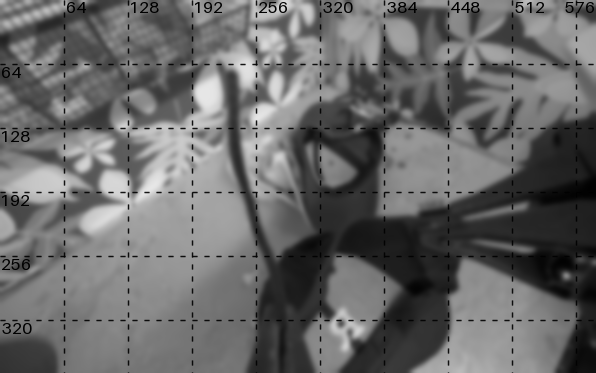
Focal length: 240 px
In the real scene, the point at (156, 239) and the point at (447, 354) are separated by 21.9 inches, point to point.
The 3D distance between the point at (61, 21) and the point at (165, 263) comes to 16.8 inches.
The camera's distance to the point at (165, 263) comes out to 18.9 inches.
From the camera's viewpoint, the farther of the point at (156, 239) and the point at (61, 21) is the point at (156, 239).
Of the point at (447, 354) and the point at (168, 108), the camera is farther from the point at (168, 108).
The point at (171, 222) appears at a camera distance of 21.2 inches.
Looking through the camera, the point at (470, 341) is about 14.4 inches away.
